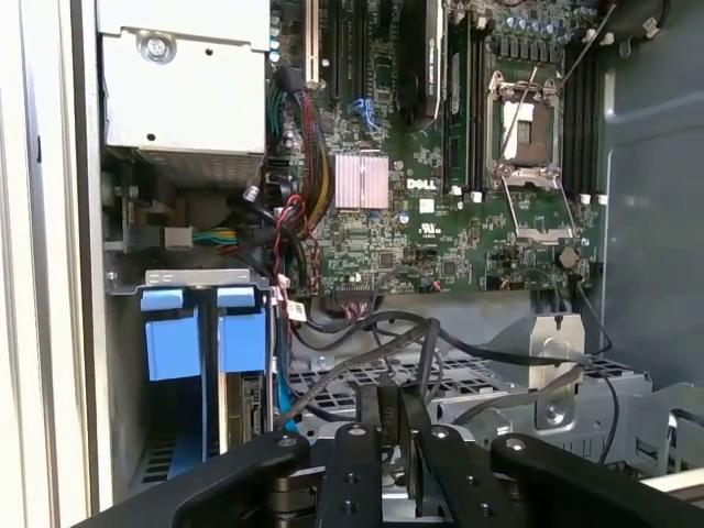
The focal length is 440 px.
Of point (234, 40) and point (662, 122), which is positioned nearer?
point (234, 40)

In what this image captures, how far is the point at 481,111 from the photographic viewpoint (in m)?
0.371

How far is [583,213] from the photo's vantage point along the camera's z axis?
1.381 feet

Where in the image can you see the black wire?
[425, 353]

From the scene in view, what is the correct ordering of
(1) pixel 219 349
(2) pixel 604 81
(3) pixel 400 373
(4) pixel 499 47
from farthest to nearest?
(2) pixel 604 81
(4) pixel 499 47
(3) pixel 400 373
(1) pixel 219 349

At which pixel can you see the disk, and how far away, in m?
(242, 343), 0.199 m

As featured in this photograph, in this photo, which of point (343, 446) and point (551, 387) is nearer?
point (343, 446)

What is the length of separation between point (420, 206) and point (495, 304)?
0.123 m

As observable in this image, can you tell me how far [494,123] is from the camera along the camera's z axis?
381 millimetres

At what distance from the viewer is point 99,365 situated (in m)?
0.171

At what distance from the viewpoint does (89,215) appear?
0.166 m

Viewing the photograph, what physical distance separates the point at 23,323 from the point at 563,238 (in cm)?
44.9

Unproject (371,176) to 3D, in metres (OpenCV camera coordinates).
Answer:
(0.016, -0.074, 0.345)

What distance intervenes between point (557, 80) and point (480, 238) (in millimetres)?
165

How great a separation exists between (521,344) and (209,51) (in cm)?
27.5

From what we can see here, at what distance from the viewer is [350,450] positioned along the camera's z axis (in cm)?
9.7

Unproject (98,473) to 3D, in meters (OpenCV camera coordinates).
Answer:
(-0.102, 0.082, 0.174)

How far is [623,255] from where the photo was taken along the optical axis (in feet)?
1.337

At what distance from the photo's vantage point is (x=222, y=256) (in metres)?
0.275
